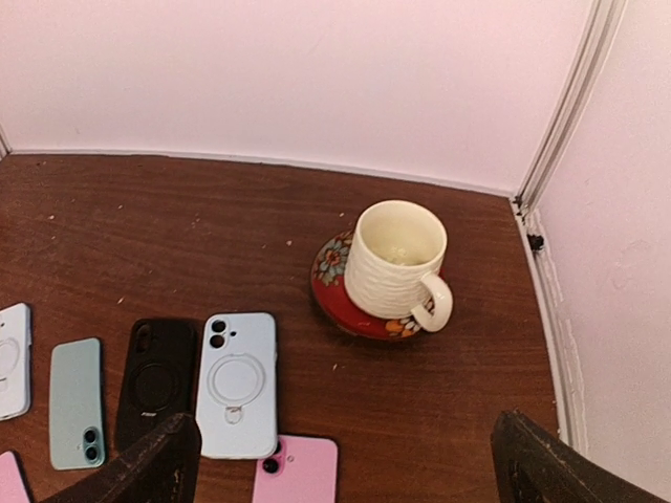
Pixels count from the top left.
The off-center distance of the phone near (236, 409) from the gripper centerline is 10 centimeters to the left.
Lining my fingers up with the black case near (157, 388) takes a sideways move of 18 centimeters to the left.
Ignoring sideways offset, the black case is ahead of the fingertips along the approach axis by 16 centimeters.
